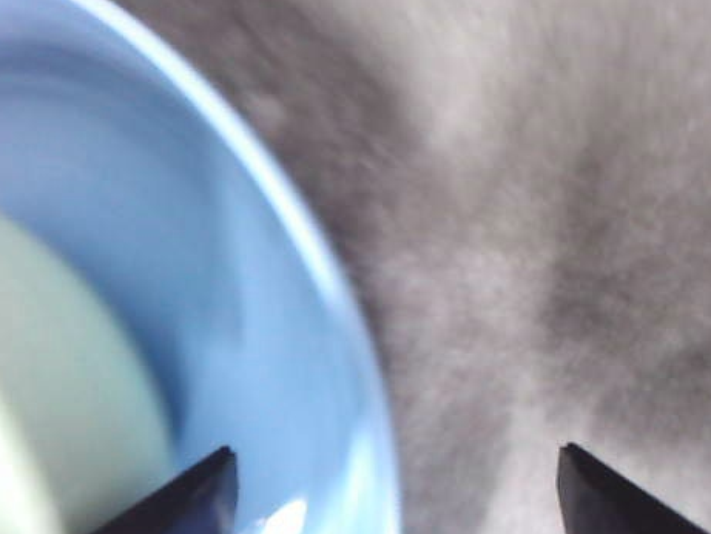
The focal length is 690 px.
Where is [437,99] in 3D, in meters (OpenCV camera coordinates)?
(0.014, -0.029, 0.121)

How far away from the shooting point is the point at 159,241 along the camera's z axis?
0.472 feet

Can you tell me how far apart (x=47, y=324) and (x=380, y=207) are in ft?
0.21

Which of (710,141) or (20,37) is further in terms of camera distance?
(20,37)

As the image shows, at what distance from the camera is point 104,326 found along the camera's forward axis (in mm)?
143

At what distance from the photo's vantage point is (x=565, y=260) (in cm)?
11.8

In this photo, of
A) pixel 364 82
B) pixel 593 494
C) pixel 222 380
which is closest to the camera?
pixel 593 494

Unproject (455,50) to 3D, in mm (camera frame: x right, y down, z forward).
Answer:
(17, -36, 118)

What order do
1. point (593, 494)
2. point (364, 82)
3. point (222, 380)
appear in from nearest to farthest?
point (593, 494), point (364, 82), point (222, 380)

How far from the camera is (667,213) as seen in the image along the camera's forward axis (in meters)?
0.11

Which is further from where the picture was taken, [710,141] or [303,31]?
[303,31]

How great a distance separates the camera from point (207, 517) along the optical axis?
0.11m

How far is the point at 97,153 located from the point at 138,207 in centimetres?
1.4

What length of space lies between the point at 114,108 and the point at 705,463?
128mm

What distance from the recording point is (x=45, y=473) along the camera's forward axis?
114mm

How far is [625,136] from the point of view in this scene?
111 mm

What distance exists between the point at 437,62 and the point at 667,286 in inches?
2.12

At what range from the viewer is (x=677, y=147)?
10.8cm

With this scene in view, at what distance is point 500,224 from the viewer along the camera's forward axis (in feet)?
0.40

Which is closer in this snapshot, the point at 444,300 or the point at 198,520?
the point at 198,520

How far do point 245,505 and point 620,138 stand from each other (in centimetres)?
10.6

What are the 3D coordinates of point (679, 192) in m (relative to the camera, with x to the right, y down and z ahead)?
(0.052, -0.012, 0.109)

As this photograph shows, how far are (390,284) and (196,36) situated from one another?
59mm
